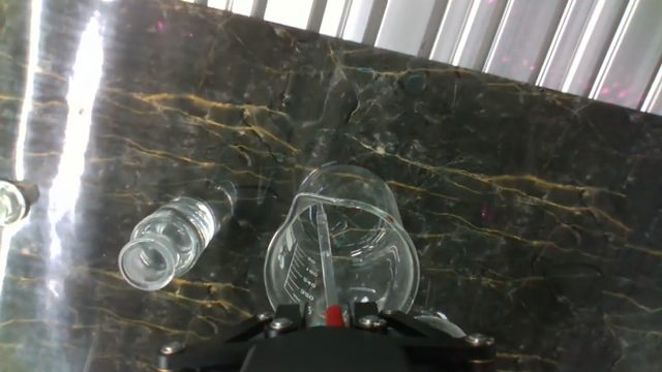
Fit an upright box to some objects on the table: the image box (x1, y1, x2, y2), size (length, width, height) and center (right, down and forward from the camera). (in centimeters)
- clear glass bottle: [119, 194, 234, 290]; [4.7, 4.3, 7.3]; [-10.4, 3.5, 32.5] cm

